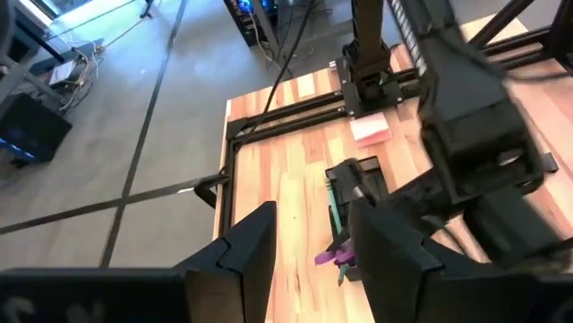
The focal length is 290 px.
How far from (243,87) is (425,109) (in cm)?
219.7

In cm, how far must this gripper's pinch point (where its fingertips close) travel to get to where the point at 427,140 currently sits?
19.9

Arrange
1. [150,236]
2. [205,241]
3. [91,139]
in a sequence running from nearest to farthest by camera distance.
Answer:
[205,241] → [150,236] → [91,139]

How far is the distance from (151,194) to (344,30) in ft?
6.272

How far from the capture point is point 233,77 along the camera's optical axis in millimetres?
2452

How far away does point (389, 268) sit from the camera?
0.074 meters

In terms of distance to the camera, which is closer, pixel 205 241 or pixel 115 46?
pixel 205 241

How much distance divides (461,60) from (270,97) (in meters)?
0.576

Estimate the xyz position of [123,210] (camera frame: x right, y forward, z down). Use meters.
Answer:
(-1.175, 2.045, 0.325)

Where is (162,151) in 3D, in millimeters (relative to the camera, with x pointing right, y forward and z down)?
(-978, 2243, -103)

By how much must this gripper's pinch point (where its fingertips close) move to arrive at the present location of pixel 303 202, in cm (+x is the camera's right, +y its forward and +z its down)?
(2.2, 50.4, 6.0)

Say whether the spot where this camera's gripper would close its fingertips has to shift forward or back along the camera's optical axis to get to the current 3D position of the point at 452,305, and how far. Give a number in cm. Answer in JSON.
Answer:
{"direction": "back", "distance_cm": 5.9}

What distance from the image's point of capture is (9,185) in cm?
277.5

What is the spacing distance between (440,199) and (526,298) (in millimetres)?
284

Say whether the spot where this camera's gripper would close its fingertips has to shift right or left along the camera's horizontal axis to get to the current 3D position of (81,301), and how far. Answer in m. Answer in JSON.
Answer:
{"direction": "left", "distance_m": 0.035}

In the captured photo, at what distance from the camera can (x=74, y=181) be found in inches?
96.48

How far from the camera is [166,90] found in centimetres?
270.4

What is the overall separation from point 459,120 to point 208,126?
212.9 cm

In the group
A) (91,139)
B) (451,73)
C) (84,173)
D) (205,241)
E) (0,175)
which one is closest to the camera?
(451,73)

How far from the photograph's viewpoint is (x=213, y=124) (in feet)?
7.240

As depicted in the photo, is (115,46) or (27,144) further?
(115,46)

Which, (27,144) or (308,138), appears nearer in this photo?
(308,138)

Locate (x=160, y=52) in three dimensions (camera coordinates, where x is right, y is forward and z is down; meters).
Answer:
(-1.409, 3.176, -1.233)

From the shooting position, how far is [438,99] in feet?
0.812

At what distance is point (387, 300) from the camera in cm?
7.6

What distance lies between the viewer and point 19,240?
2278 millimetres

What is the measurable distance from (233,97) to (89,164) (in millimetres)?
1408
